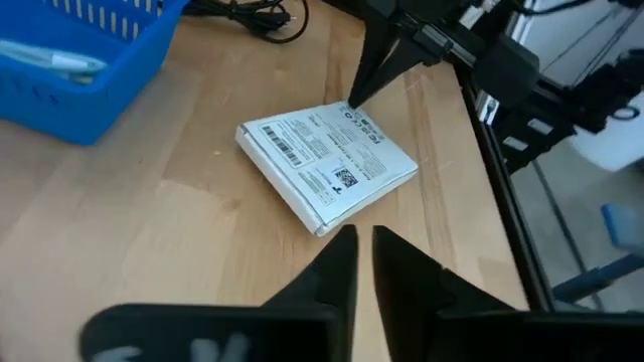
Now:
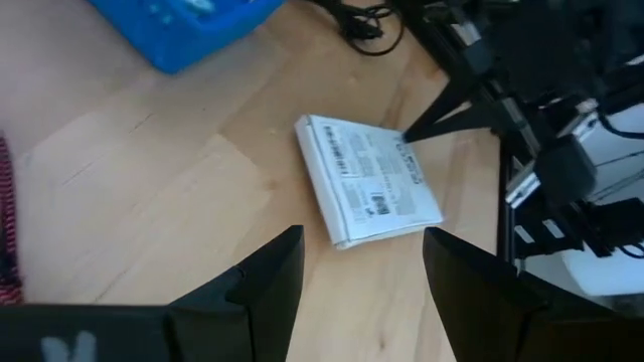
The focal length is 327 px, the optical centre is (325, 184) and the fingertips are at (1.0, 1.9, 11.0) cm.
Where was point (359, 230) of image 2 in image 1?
[331, 211]
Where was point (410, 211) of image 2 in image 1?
[380, 171]
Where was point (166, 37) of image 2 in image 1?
[64, 114]
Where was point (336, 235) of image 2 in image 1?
[311, 225]
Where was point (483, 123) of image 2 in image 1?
[414, 59]
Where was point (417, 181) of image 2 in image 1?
[377, 140]
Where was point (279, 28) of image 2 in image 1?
[185, 55]
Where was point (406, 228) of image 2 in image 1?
[382, 189]
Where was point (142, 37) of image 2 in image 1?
[47, 124]
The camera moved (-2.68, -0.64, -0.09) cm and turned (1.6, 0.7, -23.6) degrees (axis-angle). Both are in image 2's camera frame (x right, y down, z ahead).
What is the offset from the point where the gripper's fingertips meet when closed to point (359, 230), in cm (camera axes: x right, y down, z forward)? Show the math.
In image 1: (331, 211)
Lens distortion: small
Corrected for the turn = (331, 211) rotated by (-1.6, -0.7, 23.6) degrees = (314, 219)
Parallax in x = 314 − 359 = -45 px
Pixels from centre = 314 − 325 = -11 px
Depth = (focal length × move right − pixels from centre × move ahead) ÷ parallax = (327 × (-2.68) − (-11) × (-0.09)) ÷ (-45) = (-876.36 − 0.99) ÷ (-45) = -877.35 ÷ (-45) = 19.5 cm
Right of the camera = (x − centre x) × depth ÷ focal length = (359 − 325) × 19.5 ÷ 327 = 2.0 cm
Down from the camera = (y − centre y) × depth ÷ focal length = (230 − 184) × 19.5 ÷ 327 = 2.7 cm
Offset = (right, down, depth) − fingertips = (2.0, 2.7, 19.5) − (1.0, 1.9, 11.0) = (1.0, 0.8, 8.5) cm
Would closing now pinch that exact spot? no
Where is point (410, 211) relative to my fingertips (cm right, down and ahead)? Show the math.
In image 1: (380, 171)
Lens distortion: small
Corrected for the turn = (380, 171) rotated by (-1.6, -0.7, 23.6) degrees = (375, 202)
Parallax in x = 375 − 410 = -35 px
Pixels from centre = 375 − 325 = 50 px
Depth = (focal length × move right − pixels from centre × move ahead) ÷ parallax = (327 × (-2.68) − 50 × (-0.09)) ÷ (-35) = (-876.36 − (-4.5)) ÷ (-35) = -871.86 ÷ (-35) = 24.9 cm
Right of the camera = (x − centre x) × depth ÷ focal length = (410 − 325) × 24.9 ÷ 327 = 6.5 cm
Down from the camera = (y − centre y) × depth ÷ focal length = (211 − 184) × 24.9 ÷ 327 = 2.1 cm
Offset = (right, down, depth) − fingertips = (6.5, 2.1, 24.9) − (1.0, 1.9, 11.0) = (5.5, 0.2, 13.9) cm
Would closing now pinch that exact spot? no
